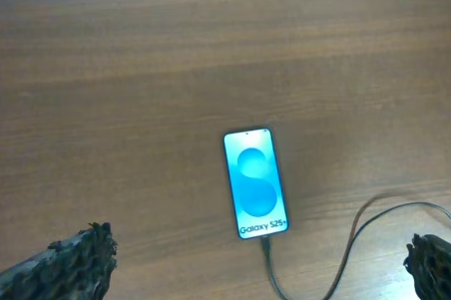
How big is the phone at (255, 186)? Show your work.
Actual span ≈ 15.7 cm
Endpoints: (246, 131), (264, 235)
Span in pixels = sqrt((264 - 246)^2 + (235 - 131)^2) = 106 px
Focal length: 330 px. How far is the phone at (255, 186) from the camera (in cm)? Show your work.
Distance = focal length * actual span / span in pixels = 330 * 15.7 / 106 = 48.9 cm
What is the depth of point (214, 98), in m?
0.514
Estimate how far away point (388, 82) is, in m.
0.574
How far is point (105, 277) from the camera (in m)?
0.096
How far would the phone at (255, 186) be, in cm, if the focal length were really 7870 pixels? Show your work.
Distance = focal length * actual span / span in pixels = 7870 * 15.7 / 106 = 1165.7 cm
